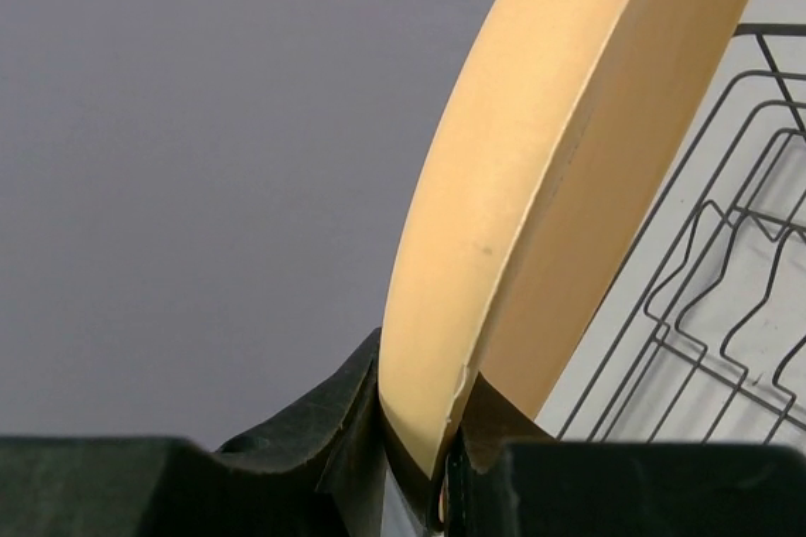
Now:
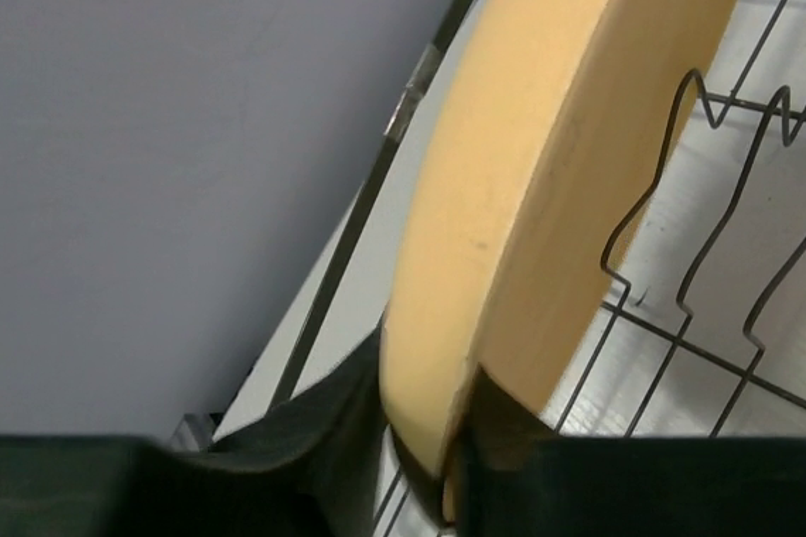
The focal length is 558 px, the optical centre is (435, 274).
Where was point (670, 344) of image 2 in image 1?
[780, 418]
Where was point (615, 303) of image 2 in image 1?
[737, 382]
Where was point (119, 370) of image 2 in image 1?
hidden
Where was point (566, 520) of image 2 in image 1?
on the gripper
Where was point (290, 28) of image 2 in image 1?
hidden
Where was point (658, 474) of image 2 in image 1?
on the gripper
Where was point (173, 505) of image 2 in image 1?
on the gripper
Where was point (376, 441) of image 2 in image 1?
on the gripper
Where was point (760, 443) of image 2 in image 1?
on the gripper
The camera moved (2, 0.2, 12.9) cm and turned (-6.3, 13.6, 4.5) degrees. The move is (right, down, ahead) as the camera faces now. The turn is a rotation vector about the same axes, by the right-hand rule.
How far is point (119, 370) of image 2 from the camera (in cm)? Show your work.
Same point in image 1: hidden, so can't triangulate
Depth by eye ≈ 43.0 cm
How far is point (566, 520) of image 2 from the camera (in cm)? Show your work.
Same point in image 1: it moves with the camera, so can't triangulate
Depth by eye ≈ 3.1 cm
